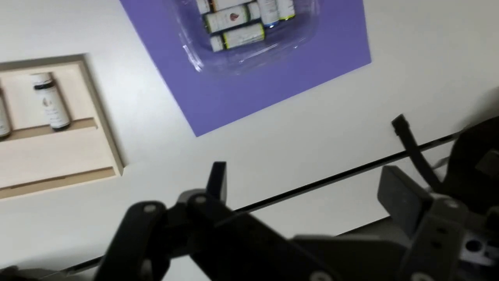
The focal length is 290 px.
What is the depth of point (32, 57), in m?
0.38
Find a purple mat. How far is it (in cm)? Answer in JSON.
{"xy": [234, 102], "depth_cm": 47.2}
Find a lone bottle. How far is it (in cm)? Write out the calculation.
Location: (50, 103)
Edges: (39, 73), (63, 130)
Apparent size = √((63 - 39)² + (130 - 73)²) = 62 px
Actual size ≈ 8.1 cm
Distance from the camera = focal length × actual size / apparent size = 290 × 8.1 / 62 = 37.9 cm
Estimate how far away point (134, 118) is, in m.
0.45
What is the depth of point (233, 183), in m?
0.55
